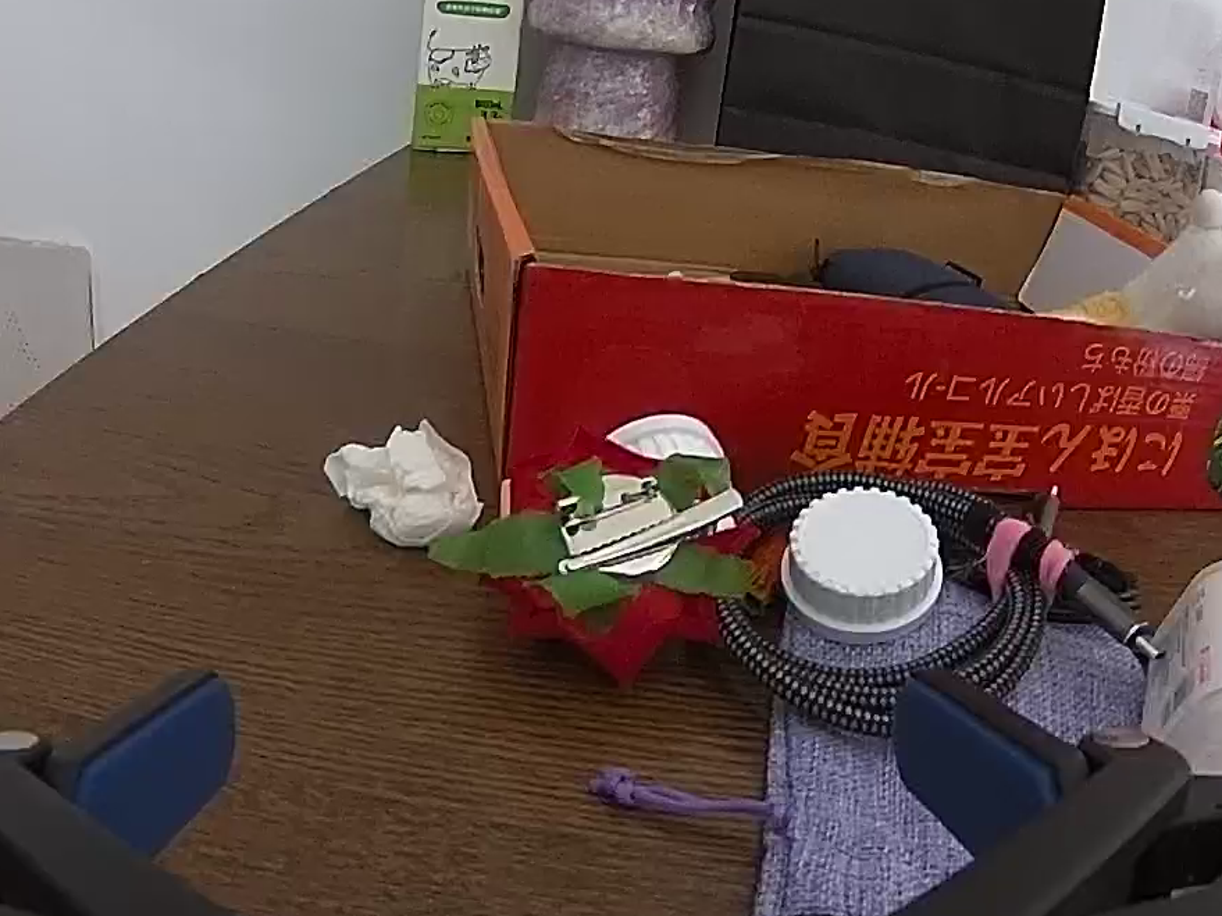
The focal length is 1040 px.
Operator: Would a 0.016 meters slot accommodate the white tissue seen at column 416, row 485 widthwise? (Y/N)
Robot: N
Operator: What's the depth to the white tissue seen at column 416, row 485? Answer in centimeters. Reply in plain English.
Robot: From the lens, the white tissue seen at column 416, row 485 is about 27.3 centimeters away.
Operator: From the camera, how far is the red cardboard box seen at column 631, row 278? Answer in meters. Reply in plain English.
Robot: From where the picture was taken, the red cardboard box seen at column 631, row 278 is about 0.274 meters away.
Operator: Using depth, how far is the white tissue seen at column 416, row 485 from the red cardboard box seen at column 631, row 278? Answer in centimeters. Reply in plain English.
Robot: The 3D distance between the white tissue seen at column 416, row 485 and the red cardboard box seen at column 631, row 278 comes to 7.9 centimeters.
